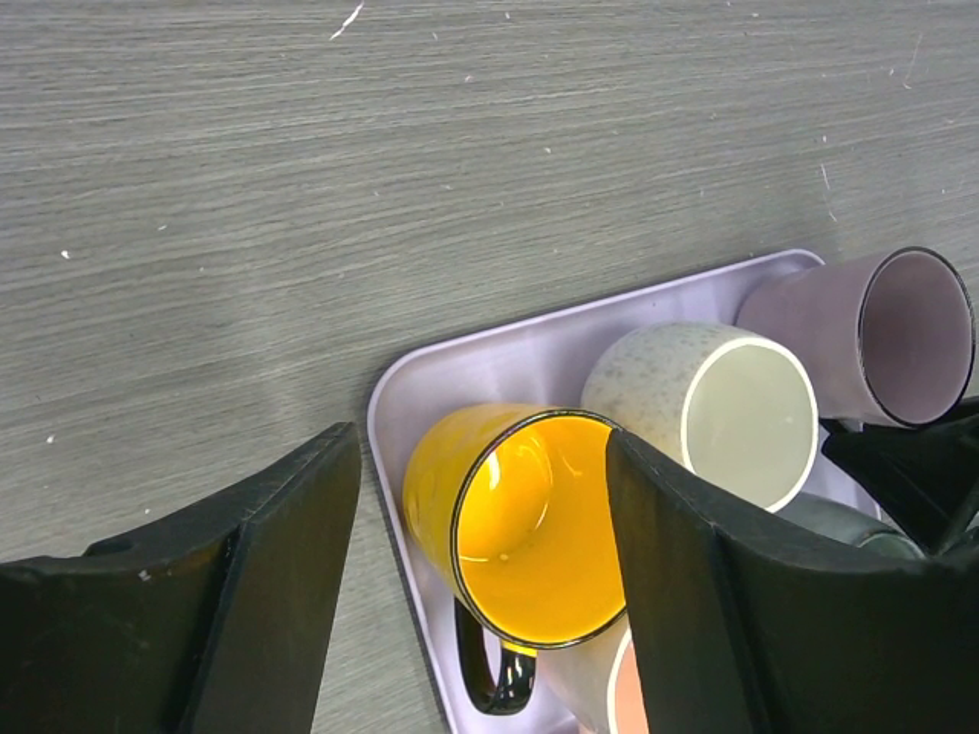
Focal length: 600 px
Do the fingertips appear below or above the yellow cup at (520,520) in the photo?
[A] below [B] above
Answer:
[B] above
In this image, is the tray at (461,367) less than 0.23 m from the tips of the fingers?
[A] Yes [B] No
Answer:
[A] Yes
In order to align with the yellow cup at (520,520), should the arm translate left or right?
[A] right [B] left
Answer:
[A] right
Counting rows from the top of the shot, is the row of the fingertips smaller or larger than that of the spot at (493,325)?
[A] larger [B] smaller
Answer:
[A] larger
